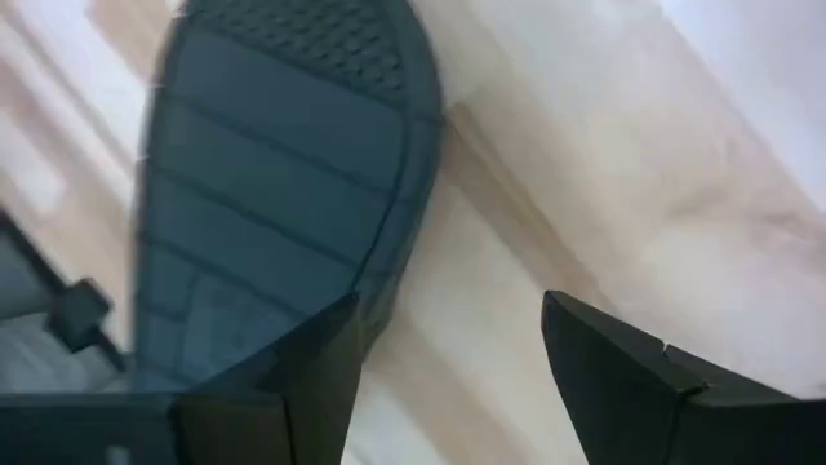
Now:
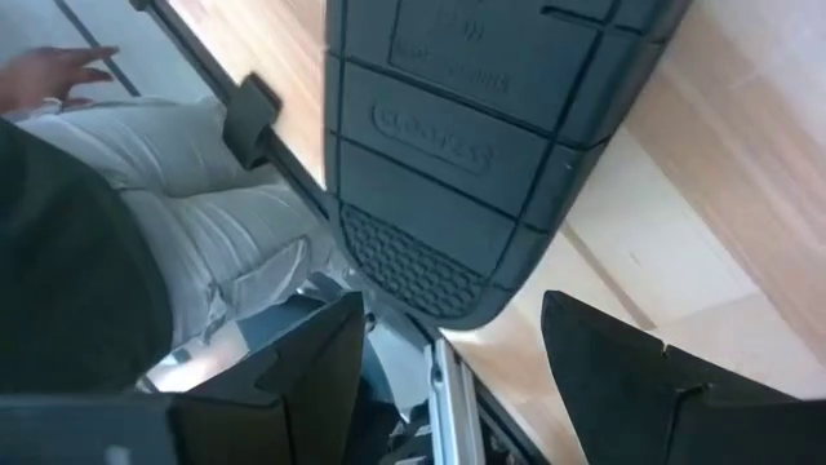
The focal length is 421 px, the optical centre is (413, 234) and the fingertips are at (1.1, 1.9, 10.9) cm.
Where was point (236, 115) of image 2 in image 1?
[65, 309]
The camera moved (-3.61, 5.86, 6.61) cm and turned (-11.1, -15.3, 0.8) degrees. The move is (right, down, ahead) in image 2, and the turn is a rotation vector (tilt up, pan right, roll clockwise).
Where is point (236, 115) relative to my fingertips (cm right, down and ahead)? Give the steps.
Match in image 1: (65, 309)
Lens distortion: small
Corrected for the turn = (65, 309) rotated by (11.1, 15.3, -0.8) degrees = (227, 224)
Shift in y = 224 − 115 = 109 px
Pixels from centre = 224 − 234 = -10 px
Depth = (focal length × move down − pixels from centre × move ahead) / shift = (421 × 5.86 − (-10) × 6.61) / 109 = (2467.06 − (-66.1)) / 109 = 2533.16 / 109 = 23.2 cm
Right of the camera = (x − centre x) × depth / focal length = (236 − 413) × 23.2 / 421 = -9.8 cm
Down from the camera = (y − centre y) × depth / focal length = (115 − 234) × 23.2 / 421 = -6.6 cm
Offset = (right, down, depth) − fingertips = (-9.8, -6.6, 23.2) − (1.1, 1.9, 10.9) = (-10.9, -8.5, 12.3) cm
Would closing now pinch that exact spot? no
